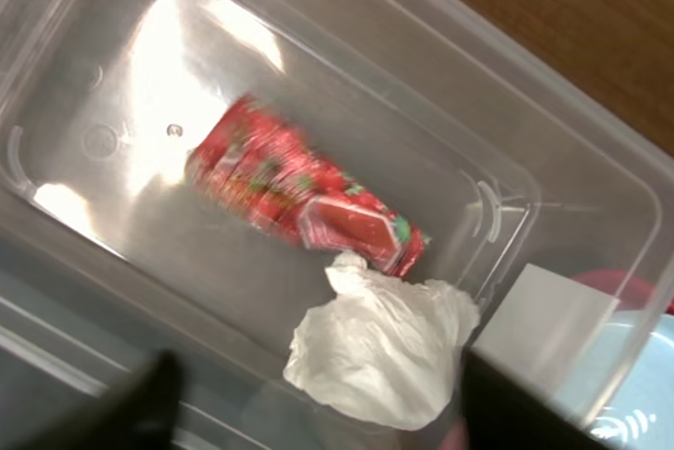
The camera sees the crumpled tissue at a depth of 20 cm.
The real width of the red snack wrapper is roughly 5 cm.
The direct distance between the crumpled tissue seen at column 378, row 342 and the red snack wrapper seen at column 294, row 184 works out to 9 cm.
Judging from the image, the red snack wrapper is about 14 cm long.
